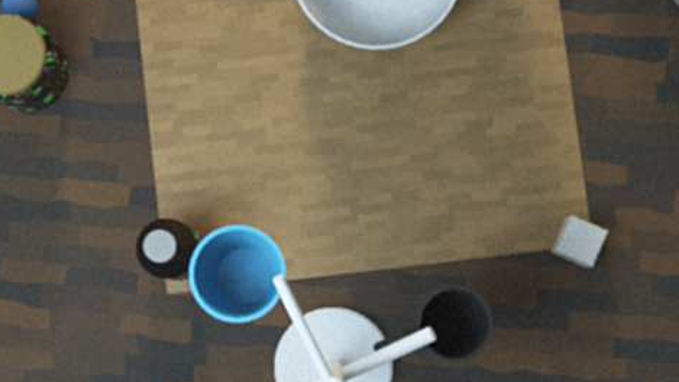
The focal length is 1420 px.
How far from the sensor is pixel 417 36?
56.53 inches

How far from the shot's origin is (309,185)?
149.1 cm

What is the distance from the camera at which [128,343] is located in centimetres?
147.8

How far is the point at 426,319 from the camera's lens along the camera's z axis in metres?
1.350

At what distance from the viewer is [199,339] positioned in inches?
58.20

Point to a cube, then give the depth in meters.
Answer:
(579,240), 1.448 meters

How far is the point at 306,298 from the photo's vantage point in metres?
1.482

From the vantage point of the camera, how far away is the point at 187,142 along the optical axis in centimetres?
149.5

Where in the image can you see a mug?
(449, 321)

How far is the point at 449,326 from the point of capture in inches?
53.20
